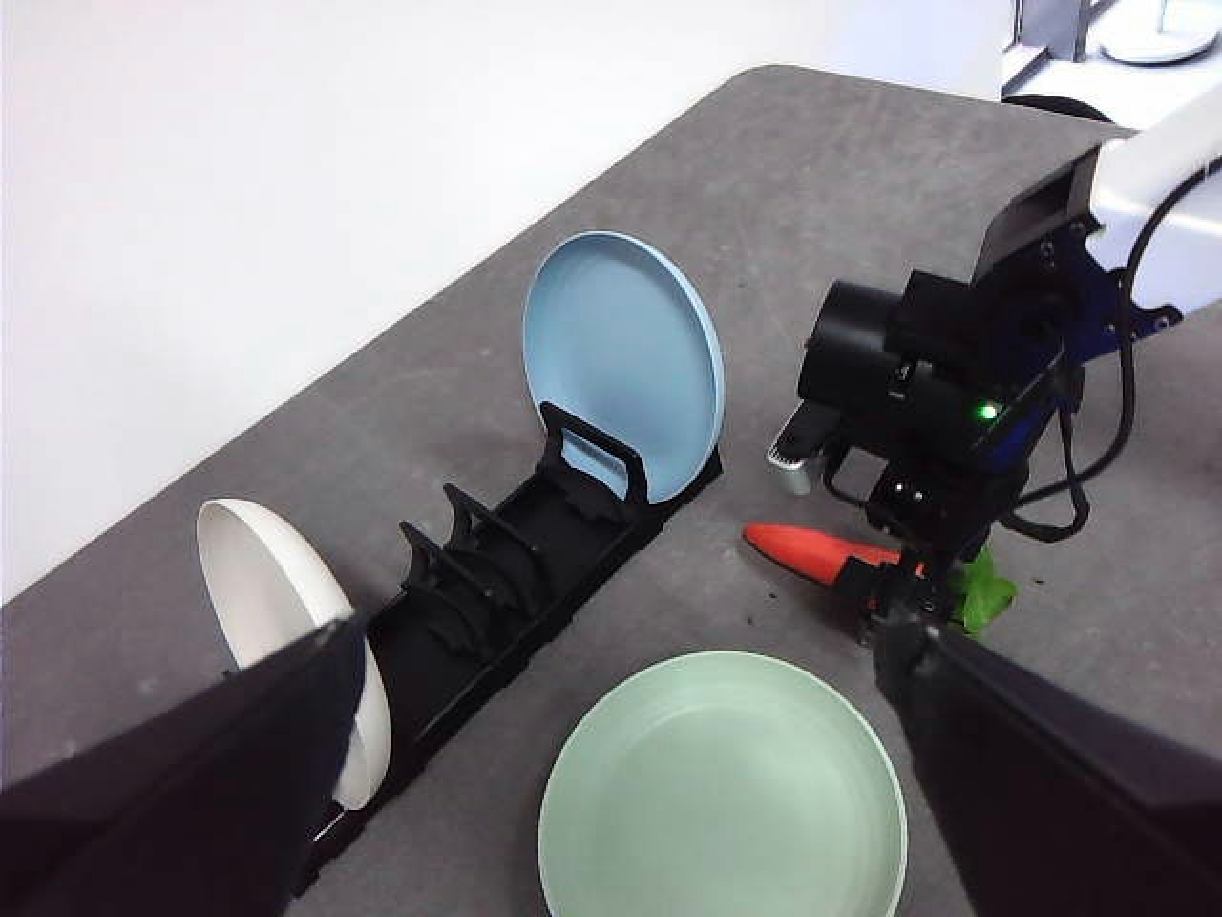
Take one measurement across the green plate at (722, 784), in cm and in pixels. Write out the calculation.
Real size ≈ 19.5 cm
Edge pixels: (548, 784), (898, 784)
Apparent size = 898 - 548 = 350 px
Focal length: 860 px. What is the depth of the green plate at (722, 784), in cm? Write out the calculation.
Depth = focal length · real size / apparent size = 860 · 19.5 / 350 = 47.9 cm
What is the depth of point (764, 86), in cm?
104.3
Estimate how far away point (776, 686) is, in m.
0.526
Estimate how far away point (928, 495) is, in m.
0.427
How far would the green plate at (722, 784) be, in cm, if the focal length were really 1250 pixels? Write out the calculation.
Depth = focal length · real size / apparent size = 1250 · 19.5 / 350 = 69.6 cm
